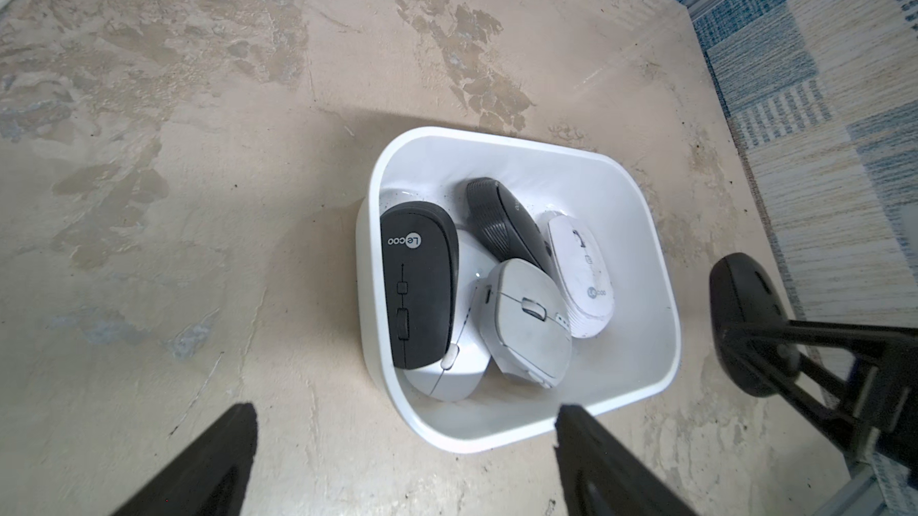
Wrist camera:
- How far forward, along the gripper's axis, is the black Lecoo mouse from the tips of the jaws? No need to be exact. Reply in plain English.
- The gripper's remaining advance to be level with the black Lecoo mouse is 10 centimeters.
